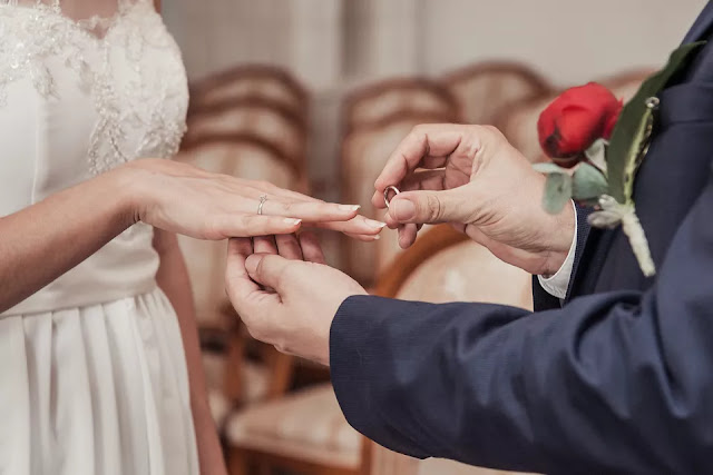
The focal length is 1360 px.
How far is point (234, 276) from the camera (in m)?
0.919
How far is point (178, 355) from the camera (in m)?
1.120
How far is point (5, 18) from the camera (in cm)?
99.4
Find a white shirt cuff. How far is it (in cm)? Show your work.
Location: (564, 270)
Edge pixels: (553, 295), (574, 203)
Span in the image = sqrt((574 - 553)**2 + (295 - 203)**2) = 94 px
Actual span ~ 6.5 cm
Depth = focal length * actual span / span in the image = 1360 * 6.5 / 94 = 94.0 cm
